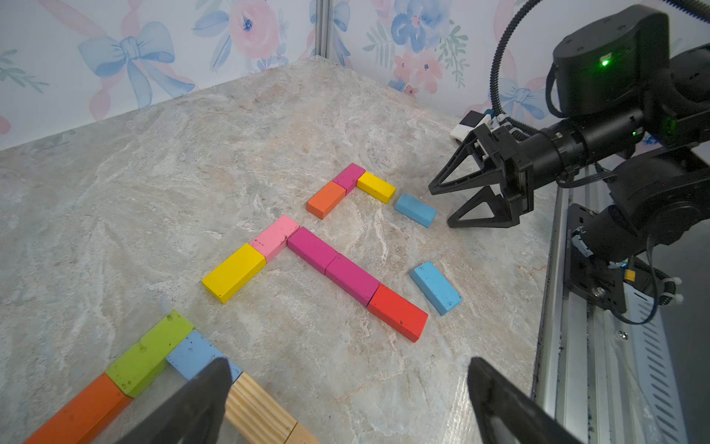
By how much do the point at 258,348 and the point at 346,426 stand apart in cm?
10.3

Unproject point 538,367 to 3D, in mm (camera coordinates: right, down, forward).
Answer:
(206, 144, 270)

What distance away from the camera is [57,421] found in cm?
17.9

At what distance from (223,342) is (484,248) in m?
0.35

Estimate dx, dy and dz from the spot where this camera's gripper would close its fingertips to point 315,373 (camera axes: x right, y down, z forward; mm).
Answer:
(-33, 80, 139)

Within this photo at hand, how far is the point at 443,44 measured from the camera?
1.969 ft

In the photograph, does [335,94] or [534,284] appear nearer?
[534,284]

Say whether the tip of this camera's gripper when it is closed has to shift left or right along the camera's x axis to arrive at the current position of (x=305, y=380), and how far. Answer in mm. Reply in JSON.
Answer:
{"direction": "left", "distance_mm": 41}

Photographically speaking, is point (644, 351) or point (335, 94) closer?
point (644, 351)

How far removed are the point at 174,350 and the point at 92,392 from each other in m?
0.06

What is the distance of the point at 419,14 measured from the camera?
59.5 cm

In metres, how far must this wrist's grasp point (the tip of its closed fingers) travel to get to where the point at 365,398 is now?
0.17

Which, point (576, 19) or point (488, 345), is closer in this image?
point (488, 345)

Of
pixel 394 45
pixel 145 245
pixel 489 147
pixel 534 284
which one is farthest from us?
pixel 394 45

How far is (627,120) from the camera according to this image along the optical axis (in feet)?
0.80

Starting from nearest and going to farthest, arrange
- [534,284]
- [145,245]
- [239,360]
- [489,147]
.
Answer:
1. [239,360]
2. [489,147]
3. [145,245]
4. [534,284]

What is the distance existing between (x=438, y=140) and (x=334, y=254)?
1.214 ft

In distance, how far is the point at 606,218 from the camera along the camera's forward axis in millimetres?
342

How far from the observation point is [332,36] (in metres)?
0.74

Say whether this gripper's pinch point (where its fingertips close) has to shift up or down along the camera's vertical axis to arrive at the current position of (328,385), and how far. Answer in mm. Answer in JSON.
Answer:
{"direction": "down", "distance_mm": 88}

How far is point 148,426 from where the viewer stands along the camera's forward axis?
0.06 m

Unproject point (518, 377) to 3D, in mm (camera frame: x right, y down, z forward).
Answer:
(175, 148, 257)

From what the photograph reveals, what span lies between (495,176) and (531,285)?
0.556ft

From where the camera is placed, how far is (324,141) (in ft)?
1.54

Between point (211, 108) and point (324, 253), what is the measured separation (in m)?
0.39

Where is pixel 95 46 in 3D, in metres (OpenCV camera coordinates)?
(-0.402, -0.265, 0.394)

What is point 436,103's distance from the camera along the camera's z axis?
0.68 meters
